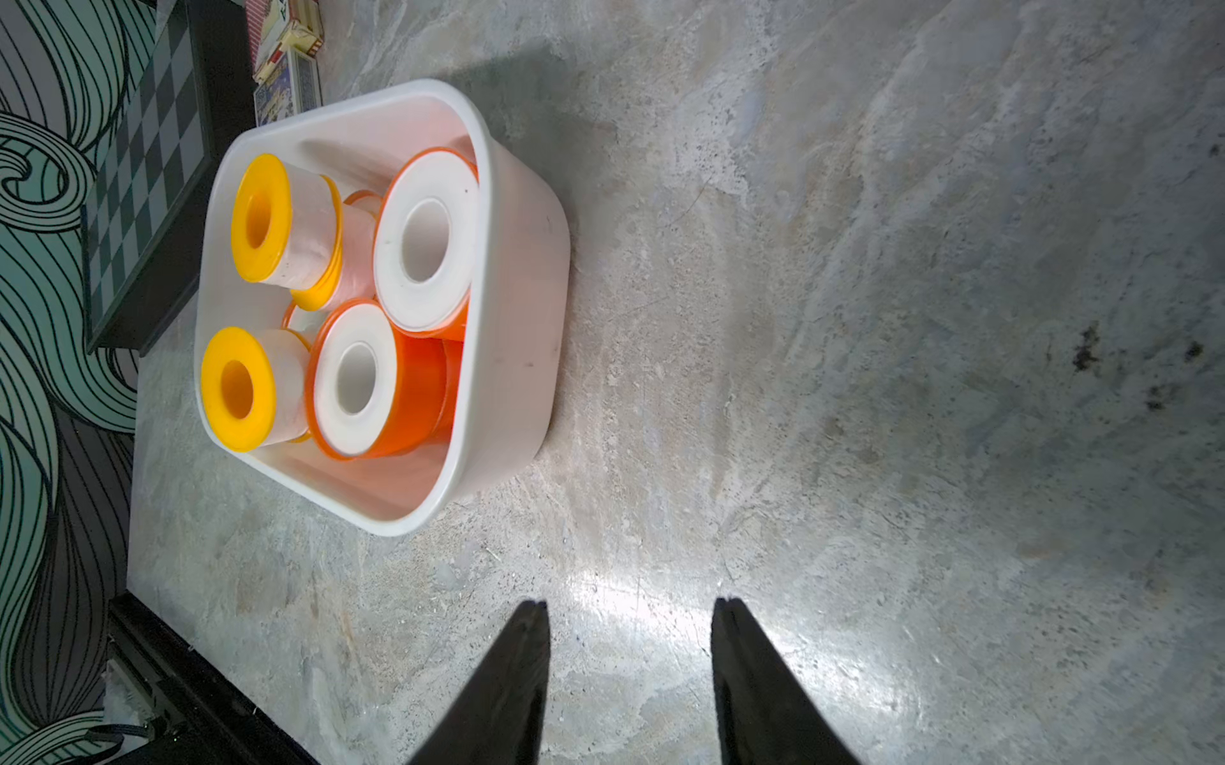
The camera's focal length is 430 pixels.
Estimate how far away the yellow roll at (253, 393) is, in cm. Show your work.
Actual size ≈ 5.4 cm
Edges: (252, 449), (255, 336)
Size in pixels = sqrt((255 - 252)^2 + (449 - 336)^2) = 113 px
Distance = focal length * actual size / size in pixels = 430 * 5.4 / 113 = 20.5 cm
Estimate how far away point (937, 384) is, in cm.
13.2
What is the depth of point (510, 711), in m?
0.067
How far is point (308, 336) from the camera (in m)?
0.269
